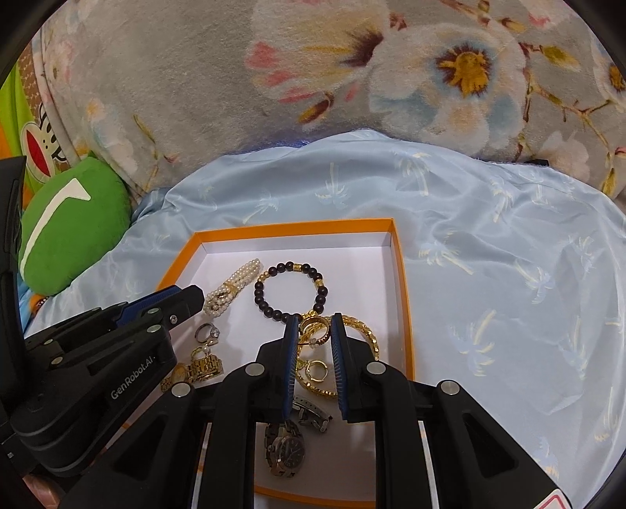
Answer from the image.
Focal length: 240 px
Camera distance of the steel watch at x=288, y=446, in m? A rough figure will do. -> 0.10 m
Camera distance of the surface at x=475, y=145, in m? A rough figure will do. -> 0.25 m
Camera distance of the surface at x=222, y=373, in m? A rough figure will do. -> 0.15 m
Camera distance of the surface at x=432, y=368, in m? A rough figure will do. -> 0.13 m
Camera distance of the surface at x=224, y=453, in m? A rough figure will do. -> 0.04 m
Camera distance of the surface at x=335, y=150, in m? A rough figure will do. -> 0.23 m
